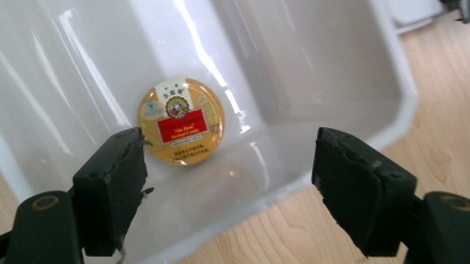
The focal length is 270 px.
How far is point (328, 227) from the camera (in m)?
0.264
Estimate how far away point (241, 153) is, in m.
0.238
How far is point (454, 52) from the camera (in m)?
0.272
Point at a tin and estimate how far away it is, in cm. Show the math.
Pixel: (181, 120)
Edge pixels: (181, 78), (181, 164)
Apparent span = 164 - 78 = 86 px
Physical span ~ 7.0 cm
Depth = focal length * physical span / apparent span = 270 * 7.0 / 86 = 22.0 cm
